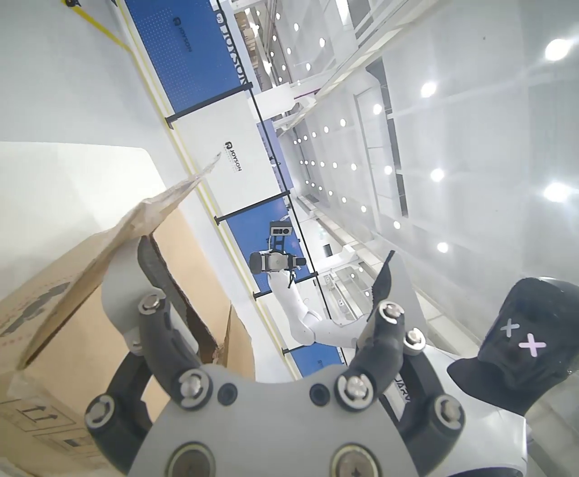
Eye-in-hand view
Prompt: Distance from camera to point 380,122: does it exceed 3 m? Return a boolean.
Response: True

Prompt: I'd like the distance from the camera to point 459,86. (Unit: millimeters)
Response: Approximately 3491 mm.

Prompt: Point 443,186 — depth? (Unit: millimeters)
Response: Approximately 4448 mm.

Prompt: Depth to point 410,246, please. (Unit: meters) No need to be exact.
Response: Approximately 5.93 m.

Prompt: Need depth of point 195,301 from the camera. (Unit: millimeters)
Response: Approximately 327 mm.

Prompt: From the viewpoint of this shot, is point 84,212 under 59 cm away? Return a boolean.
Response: True

